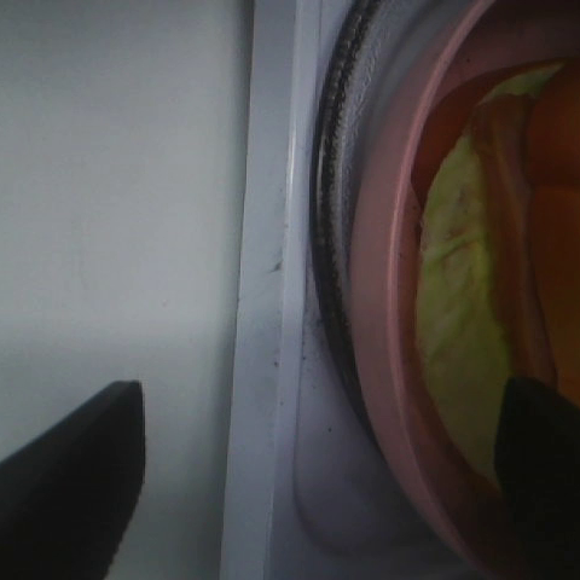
<question>Where does the sandwich near (x=540, y=278) sit laterally compared with the fingertips? Measure in cm. No need to be exact. Positive means right.</question>
<answer>+7</answer>
<question>So is the pink plate near (x=377, y=303) left of the fingers, or right of them?</question>
<answer>right</answer>
<question>In the wrist cam view, is the pink plate near (x=377, y=303) up or down from where the gripper points, and by how much? Measure in cm. No need to be exact. Count up as positive.</question>
<answer>+1</answer>
<question>Along the approach direction, how far must the gripper still advance to reach the sandwich near (x=540, y=278)? Measure in cm. No need to be exact.</question>
<answer>7</answer>
<question>How far forward along the tool axis does the pink plate near (x=377, y=303) sit relative to the gripper's fingertips? Measure in cm. No need to be exact.</question>
<answer>4</answer>
